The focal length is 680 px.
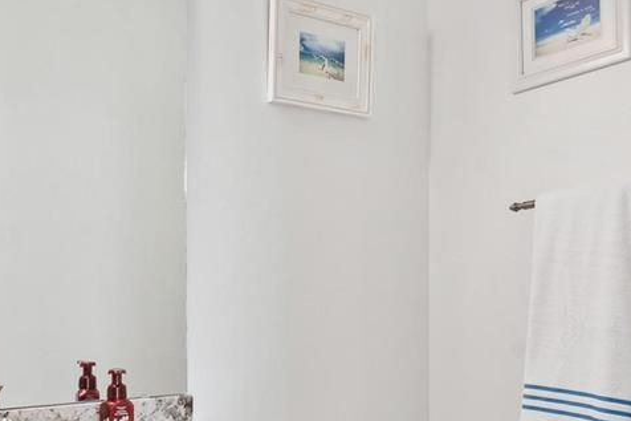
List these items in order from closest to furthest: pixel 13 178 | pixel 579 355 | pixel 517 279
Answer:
pixel 13 178 → pixel 579 355 → pixel 517 279

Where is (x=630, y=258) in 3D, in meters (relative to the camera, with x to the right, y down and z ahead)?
(0.66, 0.11, 1.56)

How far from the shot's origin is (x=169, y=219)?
1.55m

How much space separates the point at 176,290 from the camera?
60.4 inches

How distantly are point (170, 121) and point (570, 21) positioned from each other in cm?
101

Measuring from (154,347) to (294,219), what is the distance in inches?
20.2

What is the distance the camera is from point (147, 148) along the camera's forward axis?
61.0 inches

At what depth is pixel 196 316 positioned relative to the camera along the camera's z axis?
1571 millimetres

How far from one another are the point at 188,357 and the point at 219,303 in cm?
15

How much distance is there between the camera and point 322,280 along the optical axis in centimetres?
182

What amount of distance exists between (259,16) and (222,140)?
1.11 feet

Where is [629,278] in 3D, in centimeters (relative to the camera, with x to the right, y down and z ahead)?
(66, 15, 155)

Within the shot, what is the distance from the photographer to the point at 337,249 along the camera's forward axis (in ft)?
6.12

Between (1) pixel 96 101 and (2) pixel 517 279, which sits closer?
(1) pixel 96 101

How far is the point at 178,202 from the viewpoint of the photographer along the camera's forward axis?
5.15 ft

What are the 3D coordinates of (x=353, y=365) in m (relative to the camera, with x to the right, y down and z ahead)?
(0.10, 0.43, 1.86)

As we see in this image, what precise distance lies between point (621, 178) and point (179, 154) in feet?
3.33

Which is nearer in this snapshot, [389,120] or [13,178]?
[13,178]

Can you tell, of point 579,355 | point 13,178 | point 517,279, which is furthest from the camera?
point 517,279

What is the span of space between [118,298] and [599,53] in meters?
1.26

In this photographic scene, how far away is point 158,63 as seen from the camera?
5.21ft

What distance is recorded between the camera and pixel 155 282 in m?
1.51

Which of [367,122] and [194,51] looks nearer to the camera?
[194,51]
